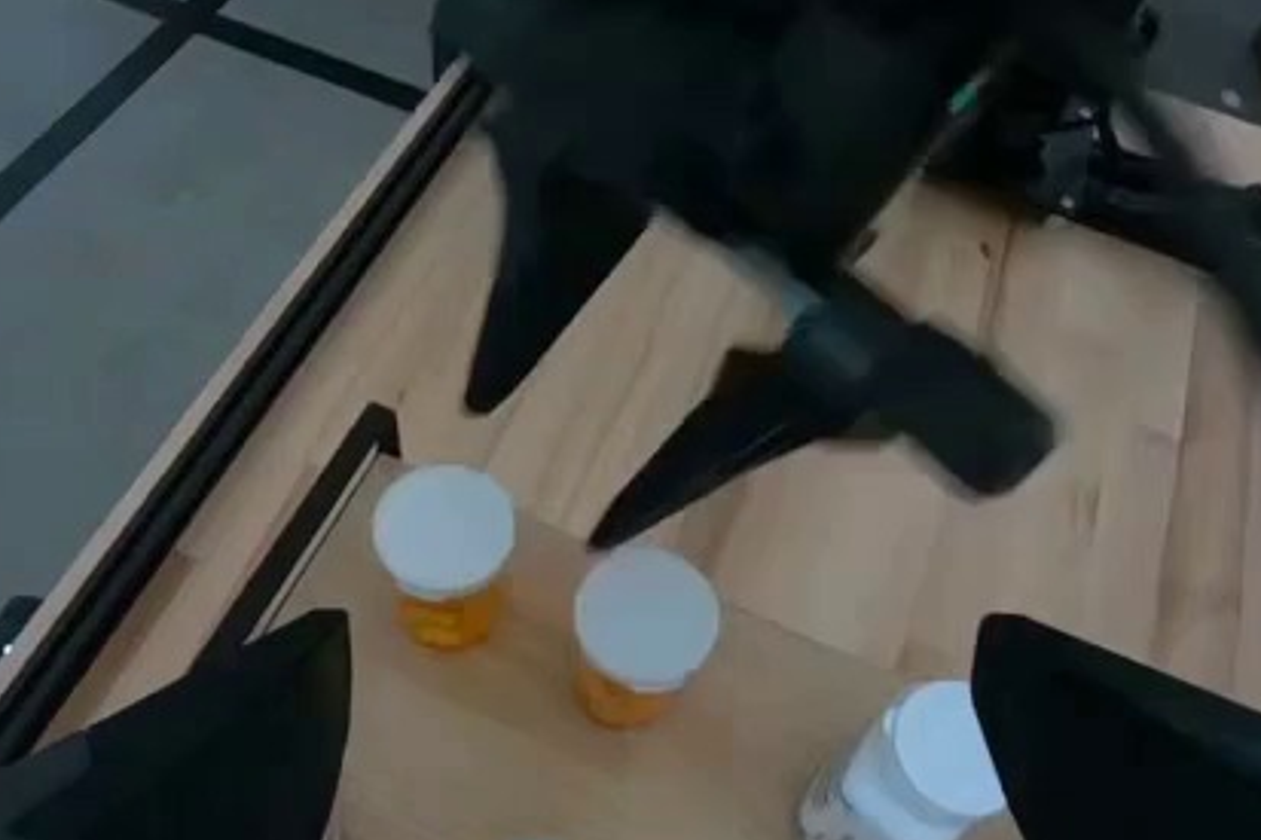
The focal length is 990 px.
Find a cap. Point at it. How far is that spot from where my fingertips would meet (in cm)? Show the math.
Where the fingertips would meet: pixel (684, 667), depth ~ 11.0 cm
Cap: pixel (642, 606), depth ~ 31.3 cm
Forward = object depth - fingertip depth = 31.3 - 11.0 = 20.3 cm
Right of the fingertips ~ 0.6 cm
Down from the fingertips ~ 1.6 cm
Distance = sqrt(forward**2 + right**2 + down**2) = sqrt(20.3**2 + 0.6**2 + 1.6**2) = 20.4 cm
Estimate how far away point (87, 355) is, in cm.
157.8
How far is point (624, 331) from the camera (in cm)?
63.6
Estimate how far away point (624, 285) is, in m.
0.65
